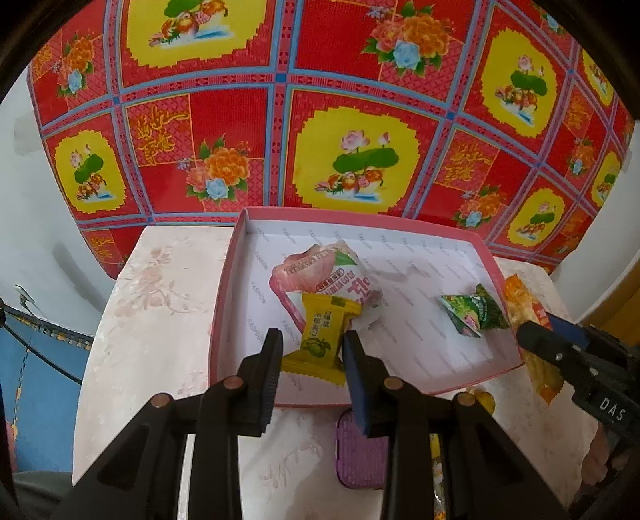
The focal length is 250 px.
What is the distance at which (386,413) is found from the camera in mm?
68

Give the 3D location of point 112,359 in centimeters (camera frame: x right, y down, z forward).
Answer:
(-15.9, 6.9, 14.0)

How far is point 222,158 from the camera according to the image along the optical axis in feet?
0.627

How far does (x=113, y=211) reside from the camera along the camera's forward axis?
216mm

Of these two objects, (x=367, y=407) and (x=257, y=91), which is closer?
(x=367, y=407)

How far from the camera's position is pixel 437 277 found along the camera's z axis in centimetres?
23.9

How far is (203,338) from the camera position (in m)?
0.171

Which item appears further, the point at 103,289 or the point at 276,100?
the point at 103,289

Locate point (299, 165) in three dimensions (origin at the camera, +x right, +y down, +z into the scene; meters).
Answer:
(-0.010, -0.096, 0.204)

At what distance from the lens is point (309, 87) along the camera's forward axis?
0.148m

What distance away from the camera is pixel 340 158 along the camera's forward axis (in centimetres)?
19.9

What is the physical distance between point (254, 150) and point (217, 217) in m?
0.089

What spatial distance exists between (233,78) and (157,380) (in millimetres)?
232

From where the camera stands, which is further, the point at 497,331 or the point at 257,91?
the point at 497,331

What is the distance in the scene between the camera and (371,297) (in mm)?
182

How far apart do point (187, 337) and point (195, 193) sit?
140 millimetres

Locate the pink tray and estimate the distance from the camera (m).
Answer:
(496, 271), 0.222 m

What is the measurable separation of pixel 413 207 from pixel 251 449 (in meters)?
0.265
